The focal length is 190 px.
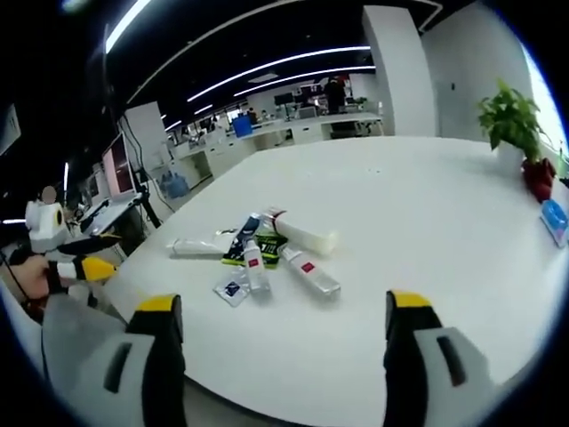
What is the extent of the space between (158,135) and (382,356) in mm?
5340

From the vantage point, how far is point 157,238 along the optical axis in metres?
0.49

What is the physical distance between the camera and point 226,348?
0.18 metres

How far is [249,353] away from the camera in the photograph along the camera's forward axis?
173 mm

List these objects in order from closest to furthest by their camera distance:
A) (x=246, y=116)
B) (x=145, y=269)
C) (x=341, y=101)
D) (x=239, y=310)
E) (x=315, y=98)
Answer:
(x=239, y=310)
(x=145, y=269)
(x=246, y=116)
(x=341, y=101)
(x=315, y=98)

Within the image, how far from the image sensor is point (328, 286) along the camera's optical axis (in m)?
0.21

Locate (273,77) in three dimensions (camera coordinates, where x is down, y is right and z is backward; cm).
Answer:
(-422.4, -28.9, -473.7)

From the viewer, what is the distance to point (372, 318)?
17.5 centimetres

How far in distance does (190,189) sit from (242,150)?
5.305ft

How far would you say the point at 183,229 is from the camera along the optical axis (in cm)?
48.9

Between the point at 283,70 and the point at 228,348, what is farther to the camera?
the point at 283,70

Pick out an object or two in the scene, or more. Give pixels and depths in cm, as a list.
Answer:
- red label (310,272): 23.1 cm
- big white bottle (301,233): 30.6 cm

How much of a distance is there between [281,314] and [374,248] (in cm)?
17.5

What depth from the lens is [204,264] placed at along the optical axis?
33.9 cm

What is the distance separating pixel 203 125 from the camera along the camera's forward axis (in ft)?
15.92

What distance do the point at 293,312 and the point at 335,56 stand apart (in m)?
5.98

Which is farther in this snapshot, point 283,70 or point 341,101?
point 283,70

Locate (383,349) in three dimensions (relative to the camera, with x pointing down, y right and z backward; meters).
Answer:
(0.147, 0.108, -0.138)
